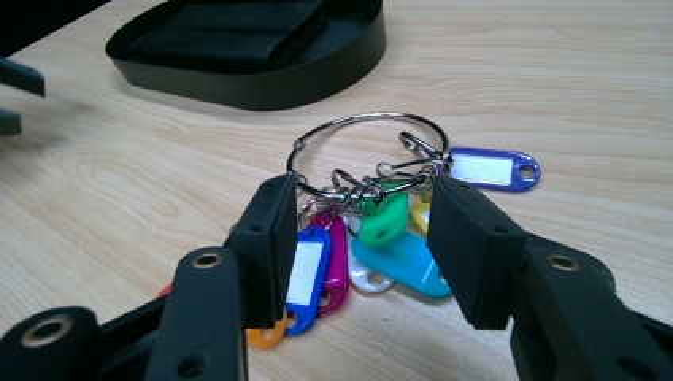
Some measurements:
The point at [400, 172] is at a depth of 17 cm.
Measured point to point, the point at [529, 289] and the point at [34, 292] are 24 cm apart.
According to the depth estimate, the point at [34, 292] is 19 cm from the camera.
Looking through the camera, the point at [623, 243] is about 13 cm away.
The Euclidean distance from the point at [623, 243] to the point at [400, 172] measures 9 cm.
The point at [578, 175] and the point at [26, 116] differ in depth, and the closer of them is the point at [578, 175].
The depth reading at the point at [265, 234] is 7 cm.
